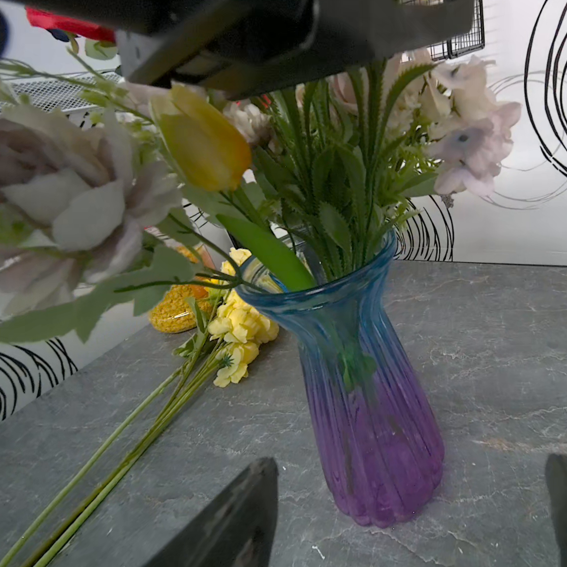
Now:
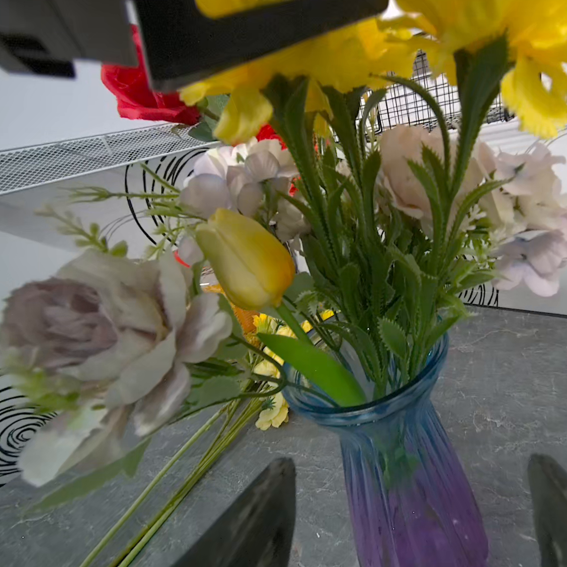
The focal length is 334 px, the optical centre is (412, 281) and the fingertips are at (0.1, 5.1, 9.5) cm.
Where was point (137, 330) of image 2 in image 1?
[82, 176]
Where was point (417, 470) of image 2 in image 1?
[375, 373]
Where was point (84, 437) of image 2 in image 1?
[32, 279]
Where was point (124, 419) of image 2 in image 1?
[75, 273]
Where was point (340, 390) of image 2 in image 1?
[291, 273]
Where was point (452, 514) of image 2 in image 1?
[412, 426]
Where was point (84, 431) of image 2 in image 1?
[32, 275]
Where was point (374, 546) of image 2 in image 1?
[339, 454]
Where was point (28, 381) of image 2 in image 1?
out of view
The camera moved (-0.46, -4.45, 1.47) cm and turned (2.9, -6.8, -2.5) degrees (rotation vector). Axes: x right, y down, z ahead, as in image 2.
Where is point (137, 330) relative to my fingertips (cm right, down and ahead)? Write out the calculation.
In image 1: (82, 176)
Lens distortion: small
Without the rotation = (82, 176) rotated by (-2.9, 6.8, 2.5) degrees = (160, 192)
Disparity in y = 192 - 330 = -138 px
Pixels from centre = 192 - 281 = -89 px
Depth = (focal length * move down - pixels from centre * move ahead) / disparity = (334 * (-4.45) - (-89) * 1.47) / (-138) = (-1486.3 - (-130.83)) / (-138) = -1355.47 / (-138) = 9.8 cm
Right of the camera = (x - centre x) * depth / focal length = (137 - 412) * 9.8 / 334 = -8.1 cm
Down from the camera = (y - centre y) * depth / focal length = (330 - 281) * 9.8 / 334 = 1.4 cm
Offset = (right, down, depth) - fingertips = (-8.1, 1.4, 9.8) - (0.1, 5.1, 9.5) = (-8.2, -3.7, 0.3) cm
Between the fingers? no
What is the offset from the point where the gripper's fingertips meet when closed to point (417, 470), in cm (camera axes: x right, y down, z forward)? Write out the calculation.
In image 1: (375, 373)
Lens distortion: small
Without the rotation = (375, 373) rotated by (-2.9, 6.8, 2.5) degrees = (410, 390)
Disparity in y = 390 - 470 = -80 px
Pixels from centre = 390 - 281 = 109 px
Depth = (focal length * move down - pixels from centre * move ahead) / disparity = (334 * (-4.45) - 109 * 1.47) / (-80) = (-1486.3 - 160.23) / (-80) = -1646.53 / (-80) = 20.6 cm
Right of the camera ≈ 0.3 cm
Down from the camera ≈ 10.9 cm
Offset = (right, down, depth) - fingertips = (0.3, 10.9, 20.6) - (0.1, 5.1, 9.5) = (0.2, 5.8, 11.1) cm
Between the fingers? no
